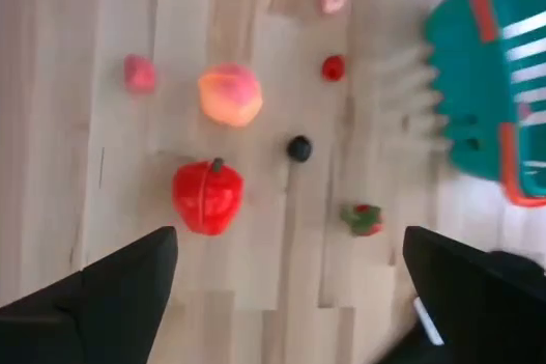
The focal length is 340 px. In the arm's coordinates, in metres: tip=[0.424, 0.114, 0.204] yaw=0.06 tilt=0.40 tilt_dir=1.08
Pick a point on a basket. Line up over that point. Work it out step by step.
Basket: pixel (488, 51)
Spot straight below the gripper: (236, 201)
Offset right in the image ~ 0.203 m
Offset up in the image ~ 0.126 m
Image right, in the arm's axes = (cos(yaw), sin(yaw)) = (cos(0.06), sin(0.06)) = (0.998, 0.060)
Image up, in the arm's axes = (-sin(yaw), cos(yaw)) = (-0.060, 0.998)
Move = offset right * image right + offset up * image up = 0.203 * (0.998, 0.060) + 0.126 * (-0.060, 0.998) = (0.195, 0.138) m
Goal = tip + move = (0.424, 0.114) + (0.195, 0.138) = (0.619, 0.252) m
Length of the move = sqrt(0.195**2 + 0.138**2) = 0.239 m
Lined up to begin with (within 0.02 m)? 0.239 >= 0.02, so no
